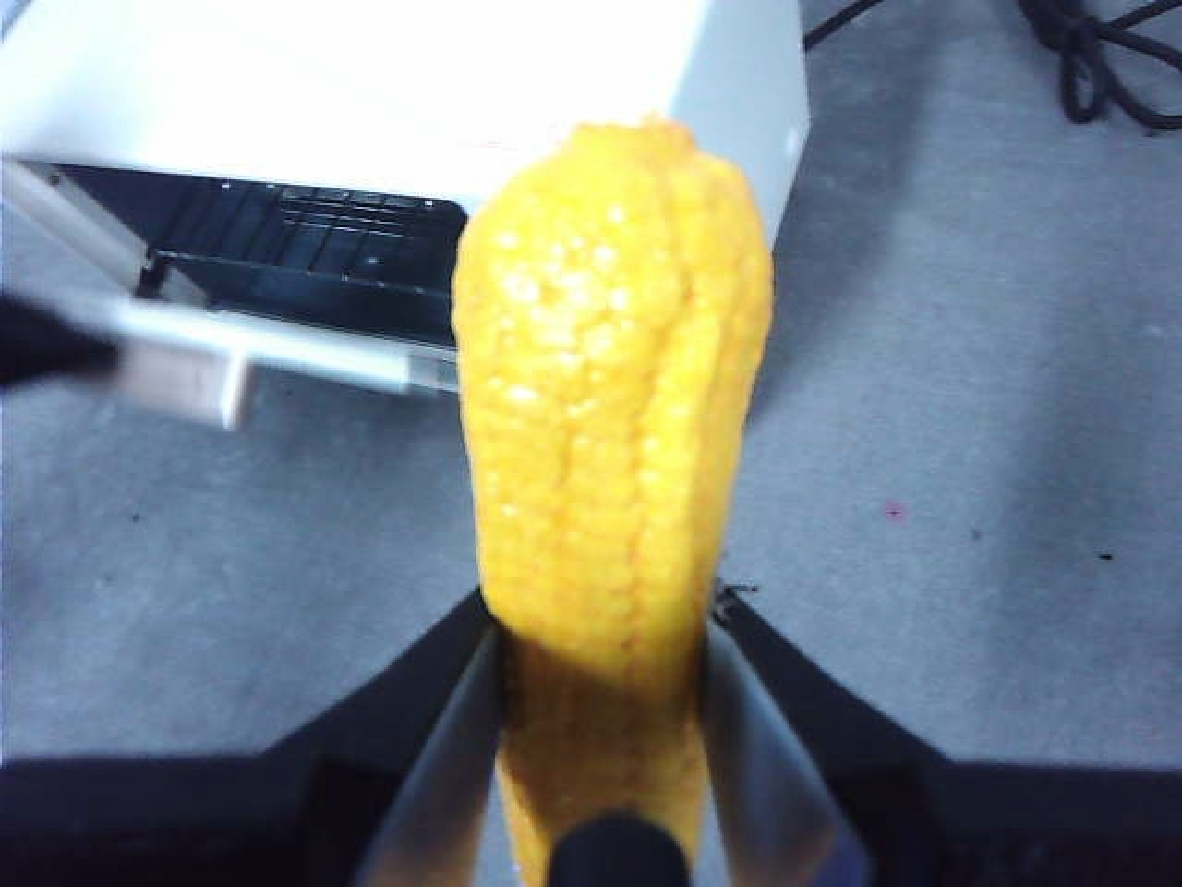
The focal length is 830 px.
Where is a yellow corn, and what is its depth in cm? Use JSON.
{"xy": [612, 368], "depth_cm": 9.2}
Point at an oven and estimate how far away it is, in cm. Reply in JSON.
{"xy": [554, 72], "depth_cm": 30.1}
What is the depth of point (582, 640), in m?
0.11
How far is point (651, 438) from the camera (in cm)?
9.7
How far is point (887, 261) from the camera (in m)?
0.47
